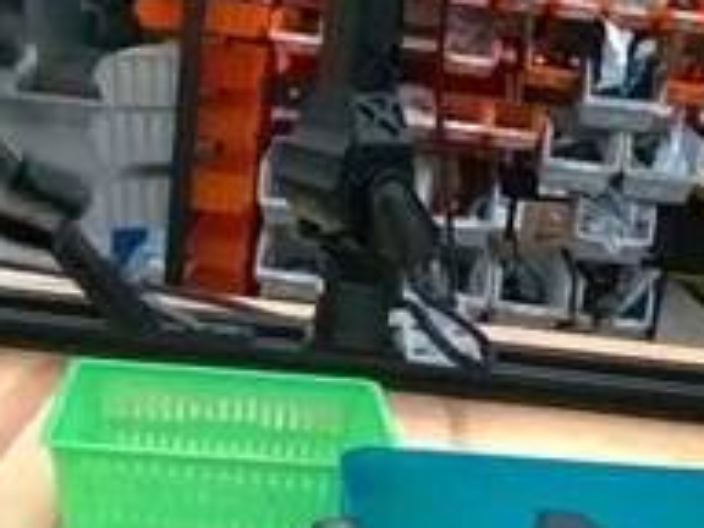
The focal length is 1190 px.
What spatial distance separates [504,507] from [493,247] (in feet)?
6.053

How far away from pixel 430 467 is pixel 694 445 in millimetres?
283

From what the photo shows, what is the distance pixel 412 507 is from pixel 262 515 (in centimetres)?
6.3

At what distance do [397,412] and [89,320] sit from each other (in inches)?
7.91

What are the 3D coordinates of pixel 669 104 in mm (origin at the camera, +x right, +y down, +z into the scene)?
(583, -289, 2248)

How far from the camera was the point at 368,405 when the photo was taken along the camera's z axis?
574 mm

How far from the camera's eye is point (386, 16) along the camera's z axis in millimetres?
721

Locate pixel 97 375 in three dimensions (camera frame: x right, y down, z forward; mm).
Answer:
(-122, 54, 565)

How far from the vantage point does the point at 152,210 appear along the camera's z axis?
267.9cm

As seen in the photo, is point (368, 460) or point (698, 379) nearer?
point (368, 460)

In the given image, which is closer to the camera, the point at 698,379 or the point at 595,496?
the point at 595,496

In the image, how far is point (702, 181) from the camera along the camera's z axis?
2215 mm

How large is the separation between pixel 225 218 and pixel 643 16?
0.920m

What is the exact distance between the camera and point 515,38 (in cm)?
226.0

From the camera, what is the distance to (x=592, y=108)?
2219mm

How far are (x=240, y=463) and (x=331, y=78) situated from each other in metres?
0.312

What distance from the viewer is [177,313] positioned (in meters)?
0.769

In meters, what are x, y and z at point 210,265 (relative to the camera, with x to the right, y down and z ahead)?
(-0.303, 0.008, 2.554)

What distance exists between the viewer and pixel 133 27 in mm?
2590

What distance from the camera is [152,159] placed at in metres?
2.627
